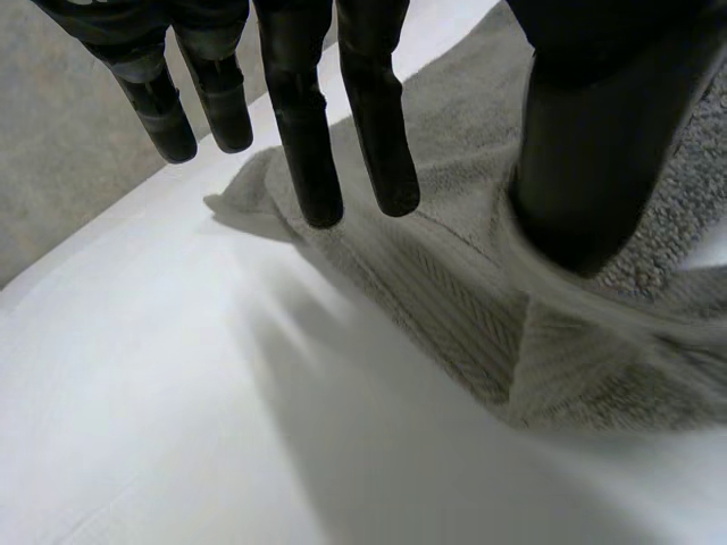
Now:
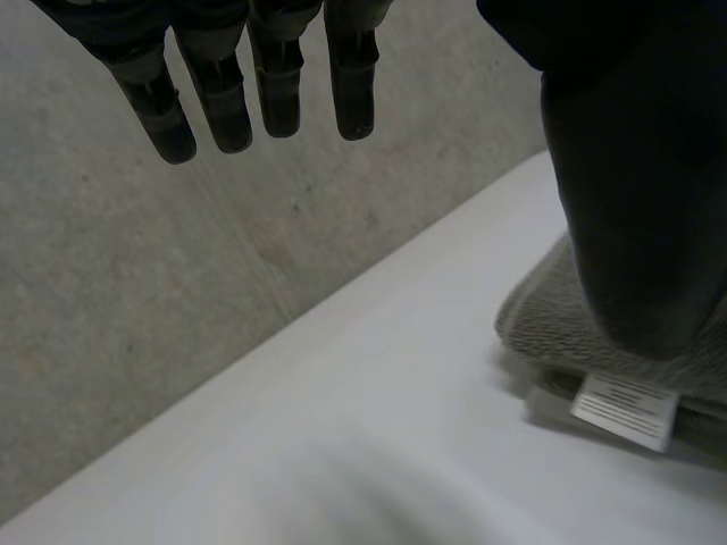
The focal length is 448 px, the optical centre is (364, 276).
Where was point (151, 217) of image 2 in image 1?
out of view
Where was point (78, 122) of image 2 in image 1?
out of view
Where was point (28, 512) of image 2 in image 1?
[90, 225]
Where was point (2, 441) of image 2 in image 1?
[51, 163]
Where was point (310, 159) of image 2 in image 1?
out of view
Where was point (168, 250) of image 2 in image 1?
out of view
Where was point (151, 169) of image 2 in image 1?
out of view
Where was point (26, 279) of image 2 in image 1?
out of view
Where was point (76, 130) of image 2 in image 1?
out of view
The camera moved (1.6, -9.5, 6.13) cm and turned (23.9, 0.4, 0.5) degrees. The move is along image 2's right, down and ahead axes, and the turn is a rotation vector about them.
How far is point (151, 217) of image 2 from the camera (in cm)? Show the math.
In image 1: out of view, so can't triangulate
Estimated depth ~ 60.8 cm
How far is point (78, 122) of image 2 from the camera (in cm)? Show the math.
In image 1: out of view, so can't triangulate
Estimated depth ~ 56.4 cm
